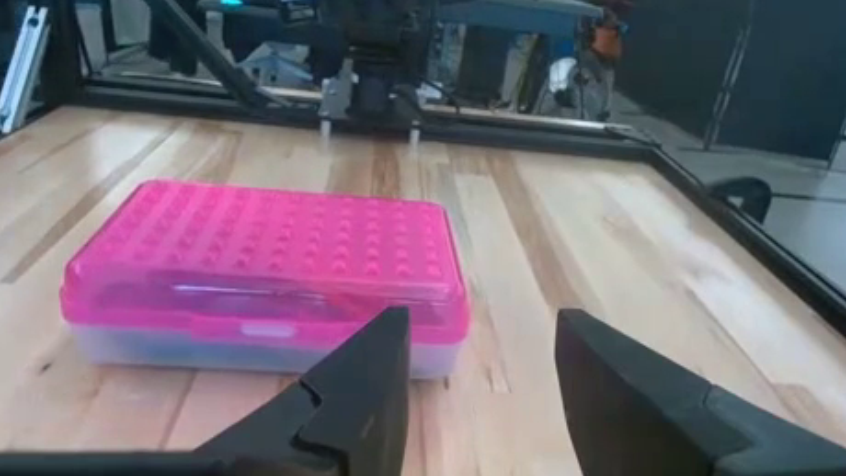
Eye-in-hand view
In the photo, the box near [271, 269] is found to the left of the gripper.
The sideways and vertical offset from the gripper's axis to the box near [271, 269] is 92 mm left and 73 mm down.
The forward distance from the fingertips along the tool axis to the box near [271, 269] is 186 mm.
